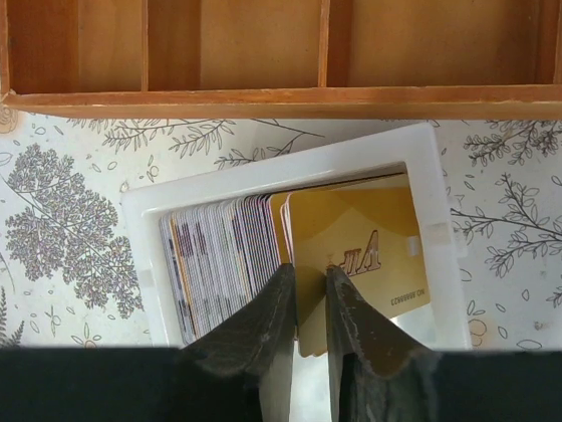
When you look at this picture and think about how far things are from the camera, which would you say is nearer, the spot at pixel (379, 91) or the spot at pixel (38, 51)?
The closer one is the spot at pixel (379, 91).

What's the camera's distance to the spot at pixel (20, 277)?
It's about 30.7 cm away.

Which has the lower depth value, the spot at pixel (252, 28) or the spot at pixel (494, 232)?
It looks like the spot at pixel (494, 232) is nearer.

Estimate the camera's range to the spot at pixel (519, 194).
Somewhere near 19.1 cm.

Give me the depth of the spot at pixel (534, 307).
Maybe 19.3 cm.

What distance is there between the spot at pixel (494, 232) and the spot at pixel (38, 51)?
25.4 cm

